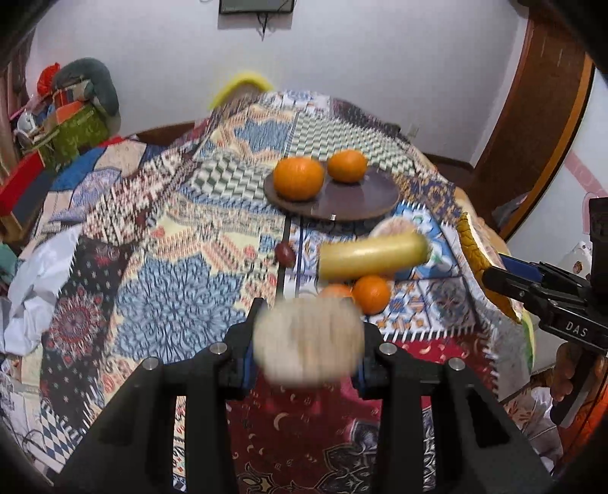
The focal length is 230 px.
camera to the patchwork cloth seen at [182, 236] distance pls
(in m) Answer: 0.230 metres
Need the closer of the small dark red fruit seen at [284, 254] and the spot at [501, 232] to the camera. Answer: the small dark red fruit seen at [284, 254]
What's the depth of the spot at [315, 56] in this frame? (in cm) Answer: 105.4 centimetres
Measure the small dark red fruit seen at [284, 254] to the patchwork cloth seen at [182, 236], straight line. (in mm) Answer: 116 millimetres
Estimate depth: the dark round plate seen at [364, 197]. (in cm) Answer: 32.5 centimetres
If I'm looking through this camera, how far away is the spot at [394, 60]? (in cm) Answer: 108.4 centimetres
